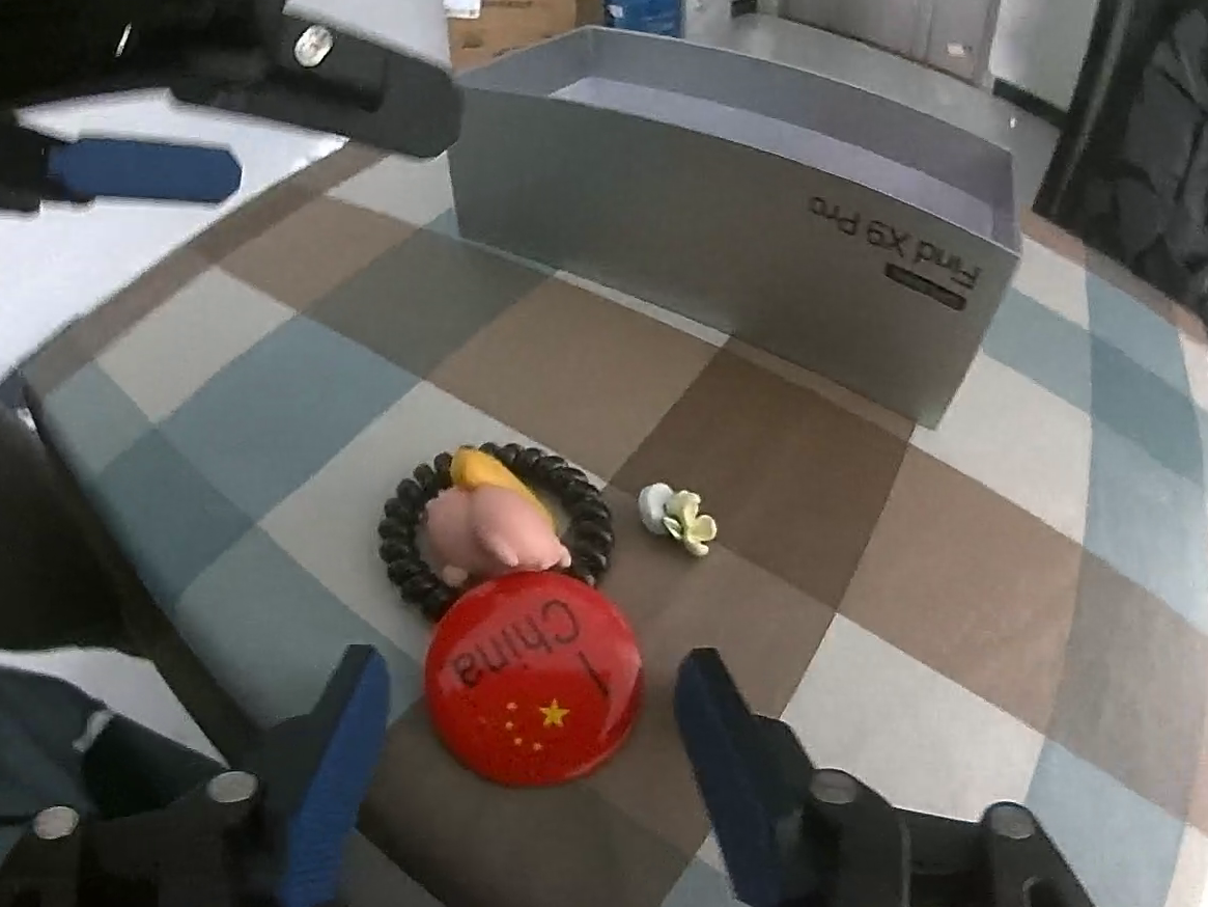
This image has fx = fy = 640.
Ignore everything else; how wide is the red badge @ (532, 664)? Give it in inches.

~1.6 inches

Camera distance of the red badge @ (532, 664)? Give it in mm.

~119 millimetres

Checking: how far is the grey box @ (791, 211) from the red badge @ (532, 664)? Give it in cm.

~12.7 centimetres

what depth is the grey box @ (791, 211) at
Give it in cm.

~14.4 centimetres

